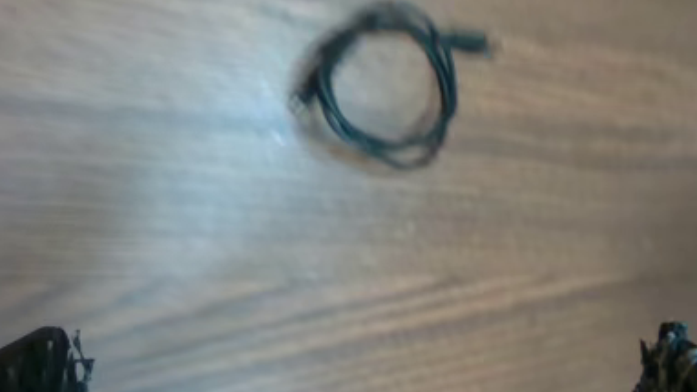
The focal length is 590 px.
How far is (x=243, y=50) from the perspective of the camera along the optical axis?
33.2 centimetres

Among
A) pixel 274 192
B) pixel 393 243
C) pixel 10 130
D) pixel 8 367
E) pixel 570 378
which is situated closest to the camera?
pixel 8 367

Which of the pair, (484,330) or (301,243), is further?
(484,330)

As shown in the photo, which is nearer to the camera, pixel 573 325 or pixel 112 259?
pixel 112 259

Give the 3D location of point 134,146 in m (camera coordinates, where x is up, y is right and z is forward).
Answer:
(0.026, -0.112, 0.313)

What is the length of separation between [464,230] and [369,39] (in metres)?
0.14

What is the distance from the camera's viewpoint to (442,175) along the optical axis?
14.80 inches

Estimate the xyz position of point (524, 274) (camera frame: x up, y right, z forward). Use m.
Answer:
(-0.052, 0.118, 0.397)

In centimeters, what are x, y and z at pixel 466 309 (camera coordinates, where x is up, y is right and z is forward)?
(-7.2, 7.5, 38.2)

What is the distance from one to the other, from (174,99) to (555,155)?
10.01 inches

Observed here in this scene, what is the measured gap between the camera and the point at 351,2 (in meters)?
0.35

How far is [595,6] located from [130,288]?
36.4 centimetres

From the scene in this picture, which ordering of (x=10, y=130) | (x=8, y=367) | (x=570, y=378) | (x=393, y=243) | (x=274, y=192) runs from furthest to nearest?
(x=570, y=378) > (x=393, y=243) > (x=274, y=192) > (x=10, y=130) > (x=8, y=367)

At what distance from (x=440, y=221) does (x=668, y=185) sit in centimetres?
19.9

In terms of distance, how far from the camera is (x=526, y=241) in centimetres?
39.8

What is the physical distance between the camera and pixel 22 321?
29.7 cm

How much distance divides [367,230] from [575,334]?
173 mm

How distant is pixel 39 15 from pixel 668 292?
1.488 ft

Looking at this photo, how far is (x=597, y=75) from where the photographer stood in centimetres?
42.0

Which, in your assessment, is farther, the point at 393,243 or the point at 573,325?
the point at 573,325

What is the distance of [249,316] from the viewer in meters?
0.34

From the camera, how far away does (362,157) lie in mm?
357

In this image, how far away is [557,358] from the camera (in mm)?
407
